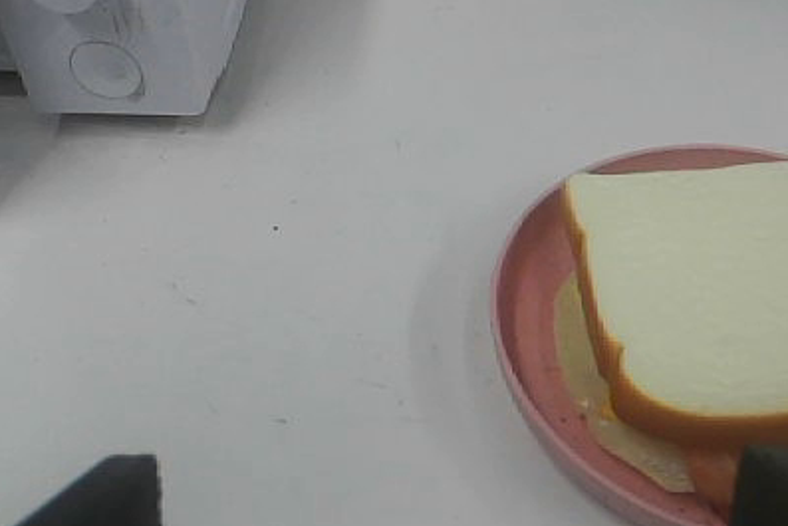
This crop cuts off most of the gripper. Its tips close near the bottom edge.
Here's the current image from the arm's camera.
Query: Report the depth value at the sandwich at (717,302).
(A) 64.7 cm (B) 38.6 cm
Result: B
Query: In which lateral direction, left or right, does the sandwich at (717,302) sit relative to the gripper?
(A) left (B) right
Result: B
